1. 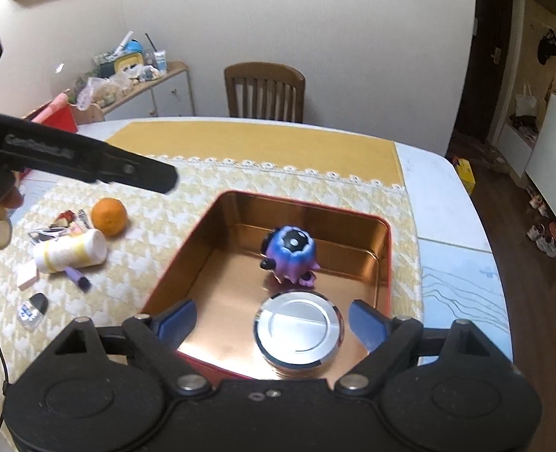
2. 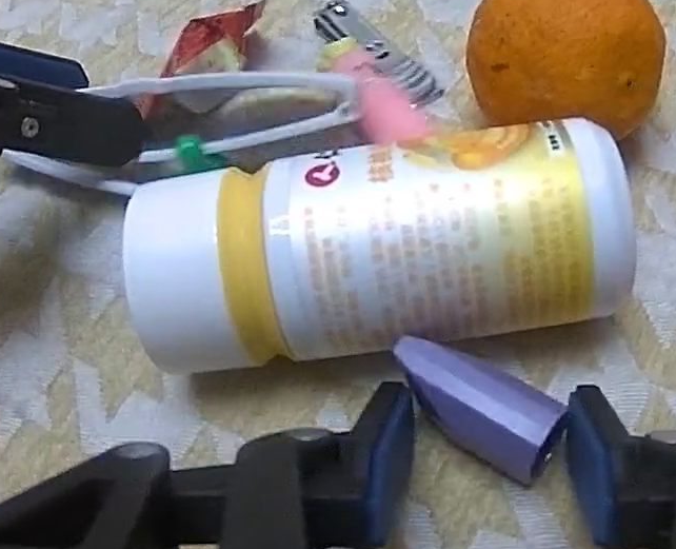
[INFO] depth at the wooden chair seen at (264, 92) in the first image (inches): 44.8
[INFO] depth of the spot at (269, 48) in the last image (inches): 10.3
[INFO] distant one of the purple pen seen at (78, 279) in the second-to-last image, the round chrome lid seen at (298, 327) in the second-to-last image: purple pen
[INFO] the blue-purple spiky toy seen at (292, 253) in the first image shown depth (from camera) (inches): 9.6
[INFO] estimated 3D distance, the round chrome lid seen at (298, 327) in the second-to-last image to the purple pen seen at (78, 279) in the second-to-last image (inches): 10.1
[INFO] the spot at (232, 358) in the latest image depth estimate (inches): 6.8
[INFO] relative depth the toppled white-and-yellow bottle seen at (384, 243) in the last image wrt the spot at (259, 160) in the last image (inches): -3.0
